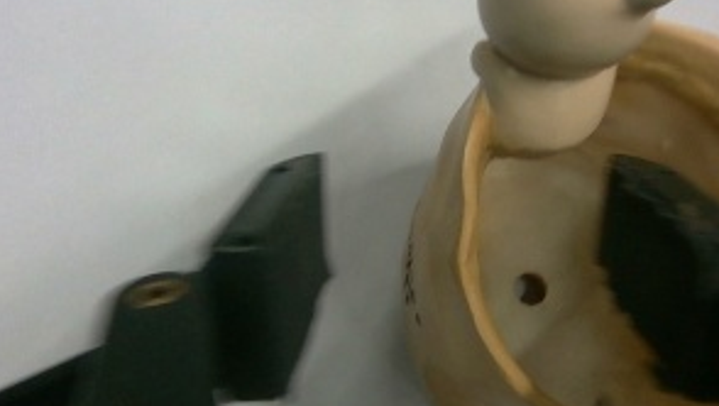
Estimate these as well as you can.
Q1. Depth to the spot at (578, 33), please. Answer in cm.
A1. Approx. 7.0 cm

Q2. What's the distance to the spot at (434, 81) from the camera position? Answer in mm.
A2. Approx. 180 mm

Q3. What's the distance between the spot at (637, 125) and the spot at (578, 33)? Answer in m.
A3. Approx. 0.039 m

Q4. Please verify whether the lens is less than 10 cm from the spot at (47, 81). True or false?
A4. False

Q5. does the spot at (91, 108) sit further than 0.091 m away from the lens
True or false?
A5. True

